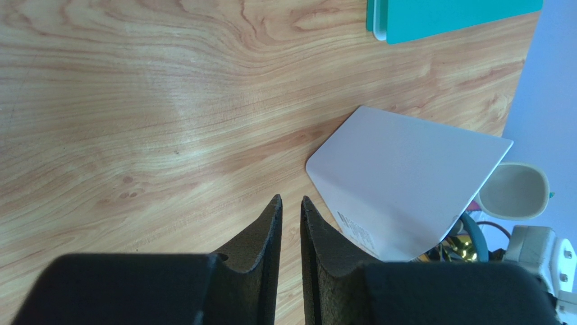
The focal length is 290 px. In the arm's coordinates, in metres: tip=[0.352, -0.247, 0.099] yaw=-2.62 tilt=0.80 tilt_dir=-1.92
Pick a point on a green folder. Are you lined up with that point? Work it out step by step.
Green folder: pixel (403, 20)
Going straight down, the gripper lands at: (216, 153)
Offset right in the image ~ 0.175 m
Offset up in the image ~ 0.096 m
Image right, in the arm's axes = (cos(yaw), sin(yaw)) = (cos(-2.62), sin(-2.62)) = (-0.867, -0.498)
Image up, in the arm's axes = (-sin(yaw), cos(yaw)) = (0.498, -0.867)
Move = offset right * image right + offset up * image up = 0.175 * (-0.867, -0.498) + 0.096 * (0.498, -0.867) = (-0.104, -0.170) m
Target = tip + move = (0.352, -0.247) + (-0.104, -0.170) = (0.248, -0.417) m
Distance to move = sqrt((-0.104)**2 + (-0.170)**2) = 0.199 m
Lined up (within 0.02 m)? 0.199 >= 0.02, so no
